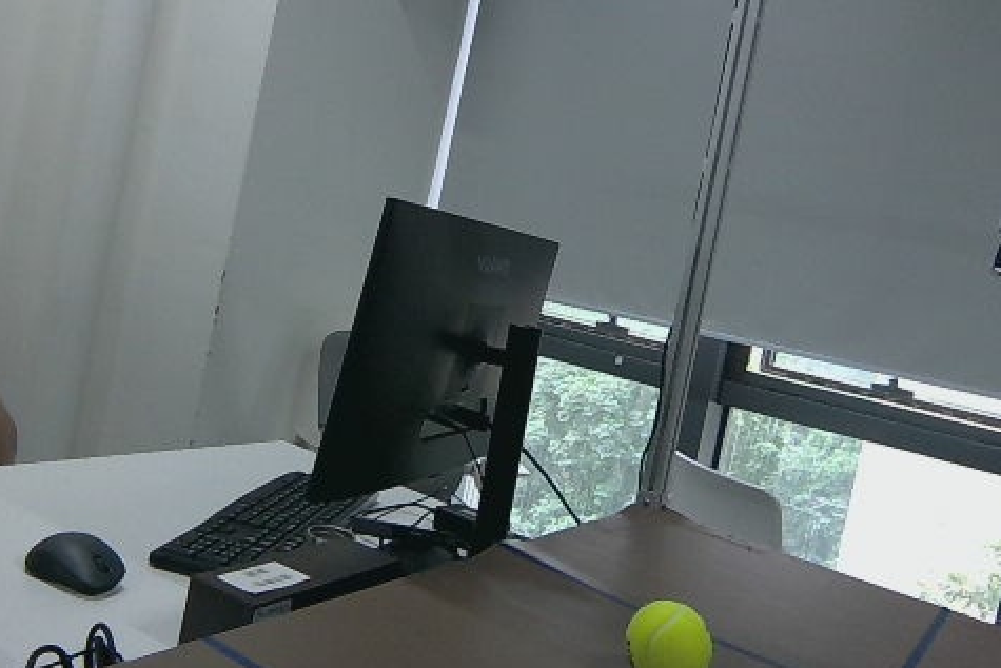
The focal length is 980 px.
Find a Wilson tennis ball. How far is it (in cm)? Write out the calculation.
Location: (671, 647)
Edge pixels: (626, 645), (711, 645)
Size in the image = 711 − 626 = 85 px
Real size ≈ 6.5 cm
Distance = focal length × real size ÷ size in the image = 980 × 6.5 ÷ 85 = 74.9 cm
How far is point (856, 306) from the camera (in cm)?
233.2
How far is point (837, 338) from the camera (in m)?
2.35
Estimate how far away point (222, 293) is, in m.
2.16
